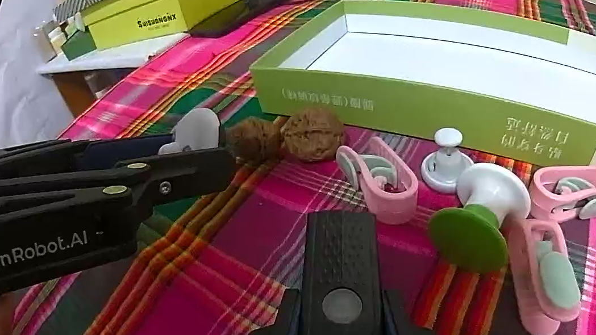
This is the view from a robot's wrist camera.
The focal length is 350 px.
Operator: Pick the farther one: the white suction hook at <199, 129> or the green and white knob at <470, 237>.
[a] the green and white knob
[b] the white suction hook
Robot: [b]
